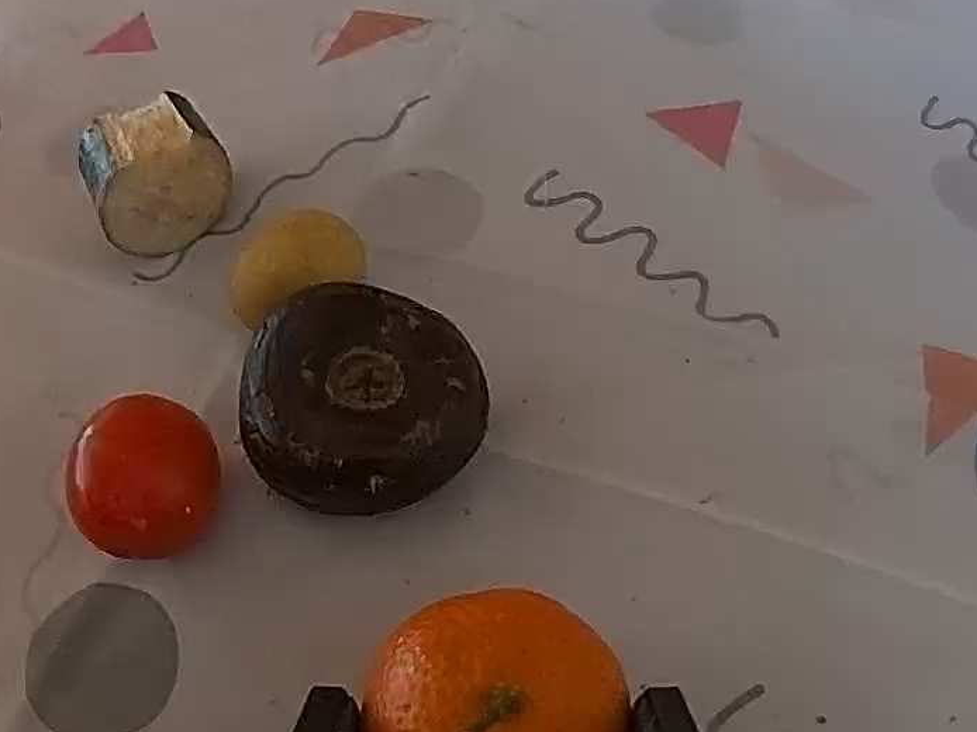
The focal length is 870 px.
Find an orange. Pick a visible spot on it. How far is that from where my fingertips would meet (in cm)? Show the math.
Where the fingertips would meet: at (499, 718), depth ~ 12.9 cm
Orange: at (492, 701), depth ~ 10.6 cm
Ahead = object depth - fingertip depth = 10.6 - 12.9 = -2.3 cm
Right of the fingertips ~ -0.1 cm
Down from the fingertips ~ -0.9 cm
Distance = sqrt(ahead**2 + right**2 + down**2) = sqrt((-2.3)**2 + (-0.1)**2 + (-0.9)**2) = 2.5 cm
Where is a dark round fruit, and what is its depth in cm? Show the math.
Pixel: (358, 390)
Edges: (240, 398), (487, 398)
Span in pixels = 487 - 240 = 247 px
Physical span ~ 4.2 cm
Depth = focal length * physical span / span in pixels = 870 * 4.2 / 247 = 14.8 cm
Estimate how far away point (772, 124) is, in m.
0.201
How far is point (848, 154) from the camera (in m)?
0.196
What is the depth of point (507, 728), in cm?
10.5
